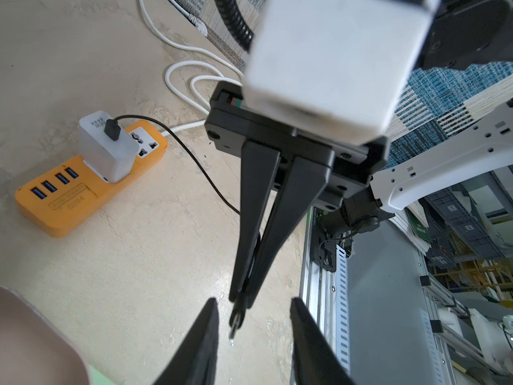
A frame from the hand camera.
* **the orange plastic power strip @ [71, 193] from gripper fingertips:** 221 mm
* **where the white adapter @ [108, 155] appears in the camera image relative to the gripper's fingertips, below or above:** above
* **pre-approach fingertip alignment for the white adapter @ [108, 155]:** left: 144 mm, then up: 18 mm
